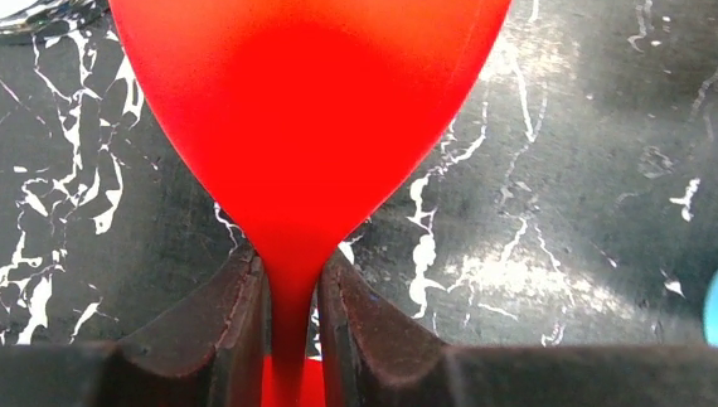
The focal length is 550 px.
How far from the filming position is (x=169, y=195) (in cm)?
22.7

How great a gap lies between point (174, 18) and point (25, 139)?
0.615 feet

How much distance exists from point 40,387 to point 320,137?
0.209ft

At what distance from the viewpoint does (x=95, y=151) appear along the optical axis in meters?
0.224

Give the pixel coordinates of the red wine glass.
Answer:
[318,44]

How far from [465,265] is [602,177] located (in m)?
0.063

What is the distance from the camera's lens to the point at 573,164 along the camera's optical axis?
8.70 inches

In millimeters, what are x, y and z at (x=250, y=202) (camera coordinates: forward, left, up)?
(99, 20, 0)

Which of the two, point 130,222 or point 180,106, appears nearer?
point 180,106

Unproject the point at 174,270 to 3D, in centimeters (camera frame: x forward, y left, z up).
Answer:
(23.2, 8.1, -2.9)

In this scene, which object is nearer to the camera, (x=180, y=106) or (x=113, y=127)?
(x=180, y=106)

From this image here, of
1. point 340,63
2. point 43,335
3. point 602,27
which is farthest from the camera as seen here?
point 43,335

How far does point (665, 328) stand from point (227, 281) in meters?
0.195

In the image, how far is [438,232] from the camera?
0.743ft

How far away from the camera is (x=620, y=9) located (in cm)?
21.1

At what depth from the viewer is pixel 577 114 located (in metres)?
0.218

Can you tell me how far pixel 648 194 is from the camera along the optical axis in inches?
8.75

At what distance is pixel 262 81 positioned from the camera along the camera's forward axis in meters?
0.083
